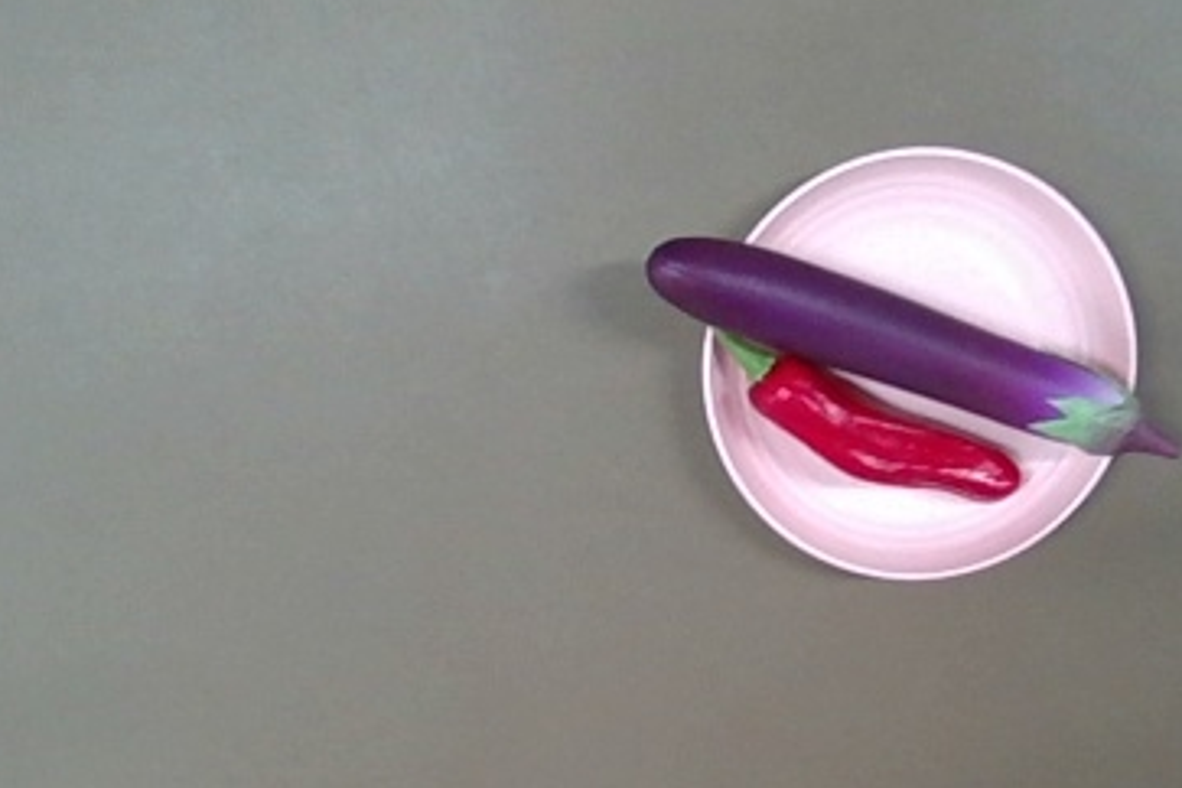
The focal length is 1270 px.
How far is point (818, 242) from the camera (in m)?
0.59
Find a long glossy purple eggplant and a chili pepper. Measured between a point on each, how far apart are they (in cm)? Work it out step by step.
Long glossy purple eggplant: at (818, 314), depth ≈ 53.7 cm
Chili pepper: at (828, 411), depth ≈ 56.5 cm
Difference across the image ≈ 4.0 cm
Depth difference = 56.5 − 53.7 = 2.8 cm
Total distance = √(difference across the image² + depth difference²) = √(4.0² + 2.8²) = 4.9 cm
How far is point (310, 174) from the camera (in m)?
0.59
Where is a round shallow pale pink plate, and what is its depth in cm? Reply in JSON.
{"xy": [949, 229], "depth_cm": 58.7}
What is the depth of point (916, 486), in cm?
58.5
